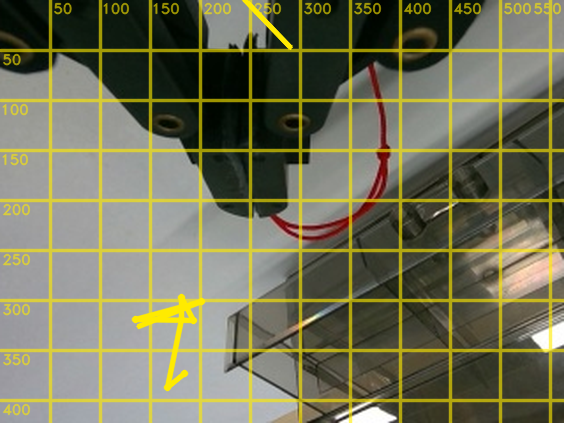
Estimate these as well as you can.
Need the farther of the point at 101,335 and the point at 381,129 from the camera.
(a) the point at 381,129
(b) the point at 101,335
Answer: (b)
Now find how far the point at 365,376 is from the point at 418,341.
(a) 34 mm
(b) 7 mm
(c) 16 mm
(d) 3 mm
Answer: (a)
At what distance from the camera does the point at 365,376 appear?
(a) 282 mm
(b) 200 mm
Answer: (b)
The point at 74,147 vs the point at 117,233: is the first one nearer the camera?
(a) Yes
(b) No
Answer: (a)
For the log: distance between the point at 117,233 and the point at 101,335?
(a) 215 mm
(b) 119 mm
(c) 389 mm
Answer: (b)
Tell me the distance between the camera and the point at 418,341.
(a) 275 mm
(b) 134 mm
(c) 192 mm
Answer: (c)
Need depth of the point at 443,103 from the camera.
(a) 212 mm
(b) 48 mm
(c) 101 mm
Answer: (a)
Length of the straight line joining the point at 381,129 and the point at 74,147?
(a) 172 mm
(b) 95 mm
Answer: (a)
